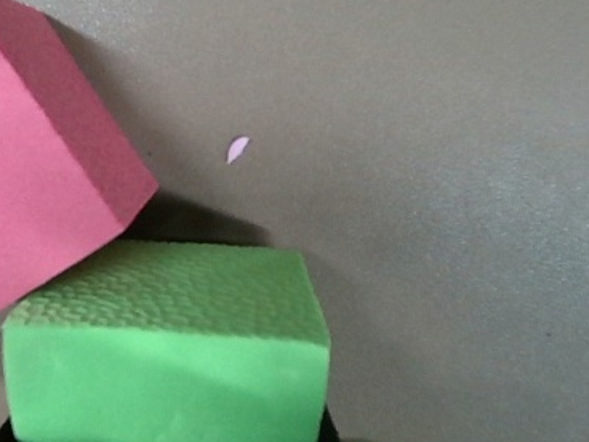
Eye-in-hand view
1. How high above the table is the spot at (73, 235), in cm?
6.1 centimetres.
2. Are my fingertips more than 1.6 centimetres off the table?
Yes.
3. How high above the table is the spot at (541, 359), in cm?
0.0 centimetres.
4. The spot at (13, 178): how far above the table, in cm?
6.1 centimetres.
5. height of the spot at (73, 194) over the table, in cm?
6.1 centimetres.
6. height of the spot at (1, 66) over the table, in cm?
6.0 centimetres.
